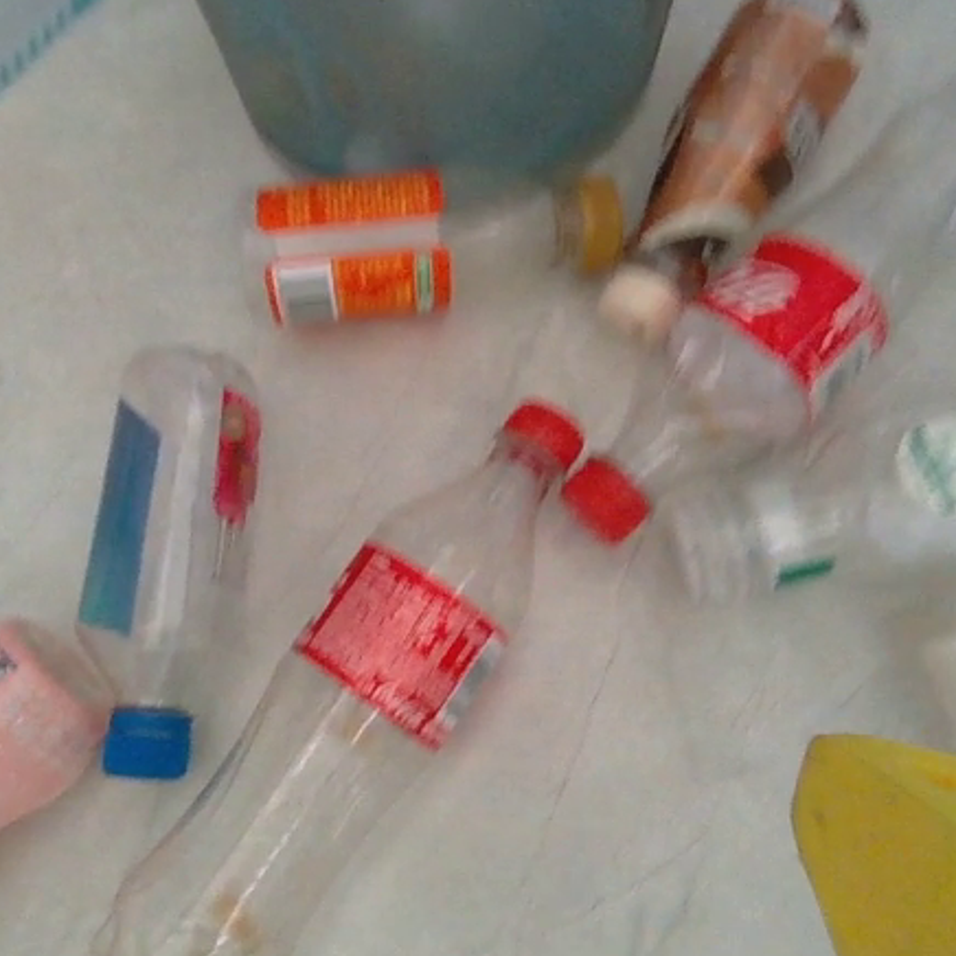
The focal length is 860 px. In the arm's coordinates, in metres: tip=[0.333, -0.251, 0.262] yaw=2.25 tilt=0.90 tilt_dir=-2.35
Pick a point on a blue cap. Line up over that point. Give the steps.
Blue cap: at (148, 737)
Going straight down, the gripper lands at: (478, 831)
Offset right in the image ≈ -0.112 m
Offset up in the image ≈ 0.030 m
Image right, in the arm's axes = (cos(yaw), sin(yaw)) = (cos(2.25), sin(2.25)) = (-0.628, 0.778)
Image up, in the arm's axes = (-sin(yaw), cos(yaw)) = (-0.778, -0.628)
Move = offset right · image right + offset up · image up = -0.112 · (-0.628, 0.778) + 0.030 · (-0.778, -0.628) = (0.047, -0.106) m
Goal = tip + move = (0.333, -0.251) + (0.047, -0.106) = (0.380, -0.357) m
Length of the move = √(0.047² + (-0.106)²) = 0.116 m
Lined up to begin with (within 0.02 m)? 0.116 ≥ 0.02, so no
